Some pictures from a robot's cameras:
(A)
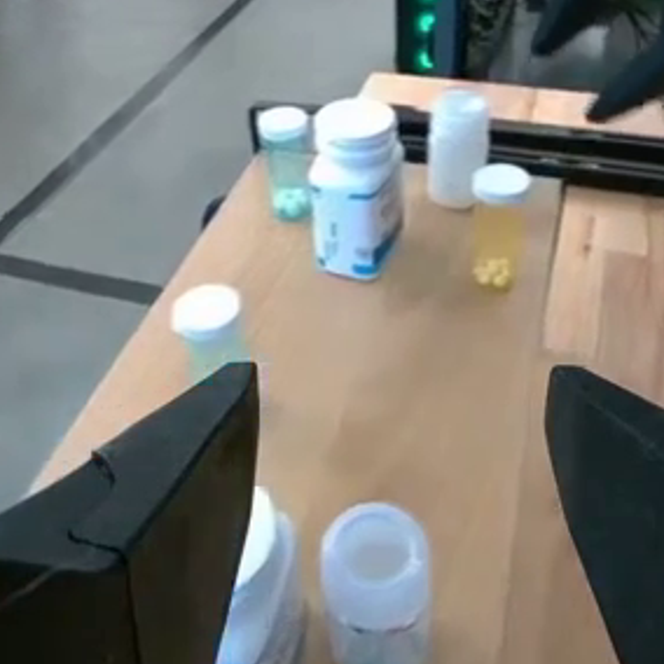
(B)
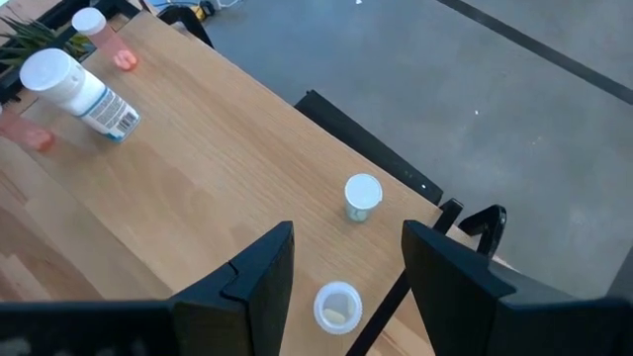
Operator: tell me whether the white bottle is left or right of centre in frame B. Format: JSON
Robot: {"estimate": "left"}
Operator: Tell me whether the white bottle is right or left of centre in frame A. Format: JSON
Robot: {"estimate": "right"}
